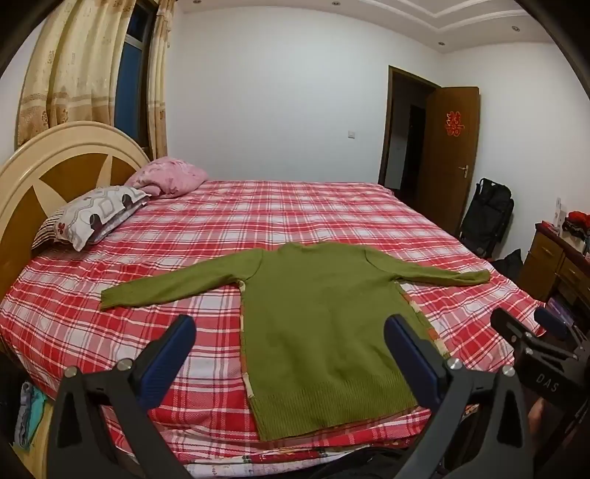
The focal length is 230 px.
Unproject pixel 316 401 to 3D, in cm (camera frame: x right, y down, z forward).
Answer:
(4.3, 23.1, 28.9)

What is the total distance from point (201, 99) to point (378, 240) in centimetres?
204.0

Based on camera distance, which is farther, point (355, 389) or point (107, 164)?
point (107, 164)

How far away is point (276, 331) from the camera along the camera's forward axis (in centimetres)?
40.0

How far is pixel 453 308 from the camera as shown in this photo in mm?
438

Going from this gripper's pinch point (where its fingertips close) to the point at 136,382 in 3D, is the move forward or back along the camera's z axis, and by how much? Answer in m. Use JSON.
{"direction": "back", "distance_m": 0.073}

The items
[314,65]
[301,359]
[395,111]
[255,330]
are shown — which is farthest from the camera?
[395,111]

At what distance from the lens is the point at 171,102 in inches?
62.79

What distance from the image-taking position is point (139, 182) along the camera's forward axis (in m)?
1.079

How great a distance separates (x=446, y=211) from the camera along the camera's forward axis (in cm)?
224.9

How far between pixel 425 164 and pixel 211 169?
2.756 m

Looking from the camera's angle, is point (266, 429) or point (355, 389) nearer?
point (266, 429)

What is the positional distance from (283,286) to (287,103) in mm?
2132

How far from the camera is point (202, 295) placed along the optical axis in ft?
1.567

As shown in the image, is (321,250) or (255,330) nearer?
(255,330)

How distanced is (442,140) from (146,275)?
3.200 meters

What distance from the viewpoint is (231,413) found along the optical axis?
0.269 metres

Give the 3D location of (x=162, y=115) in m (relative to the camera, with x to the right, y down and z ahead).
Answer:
(-1.075, -1.158, 1.445)

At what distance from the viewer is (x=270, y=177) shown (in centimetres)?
228.6

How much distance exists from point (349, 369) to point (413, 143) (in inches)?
182.99

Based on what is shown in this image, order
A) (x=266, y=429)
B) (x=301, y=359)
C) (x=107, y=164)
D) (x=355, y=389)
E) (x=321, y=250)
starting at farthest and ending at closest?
(x=107, y=164) > (x=321, y=250) > (x=301, y=359) > (x=355, y=389) > (x=266, y=429)

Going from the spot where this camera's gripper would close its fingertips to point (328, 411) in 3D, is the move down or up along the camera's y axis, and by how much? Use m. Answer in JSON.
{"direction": "down", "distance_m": 0.208}

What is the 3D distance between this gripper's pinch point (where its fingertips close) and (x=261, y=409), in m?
0.257

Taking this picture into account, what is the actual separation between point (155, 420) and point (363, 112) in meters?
2.840

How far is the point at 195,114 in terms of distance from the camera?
1.742 meters

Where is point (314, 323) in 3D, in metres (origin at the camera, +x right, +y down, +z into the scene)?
(0.052, 0.142, 0.420)

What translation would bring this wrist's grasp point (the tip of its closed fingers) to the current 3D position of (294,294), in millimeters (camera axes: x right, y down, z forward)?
(15, 63, 370)
